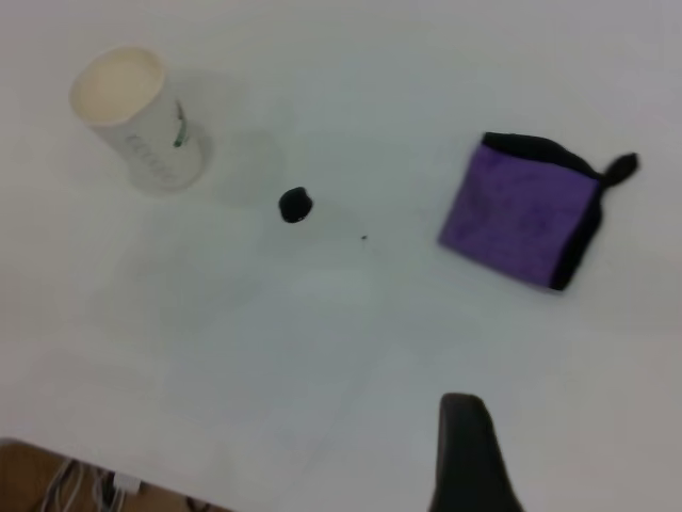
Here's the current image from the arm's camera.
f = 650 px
teleop here, will the rag fit between the pads at 30 centimetres open? (yes/no)
yes
In three-dimensional space, how far apart are the rag near (523, 213) and the stain near (295, 205)? Answer in a sentence.
The rag and the stain are 20.1 centimetres apart.
Let me know whether the stain exceeds 2 centimetres in width. (yes/no)
yes
Give the depth of the stain relative to the camera. Answer in a sentence.
Looking through the camera, the stain is about 59.5 centimetres away.
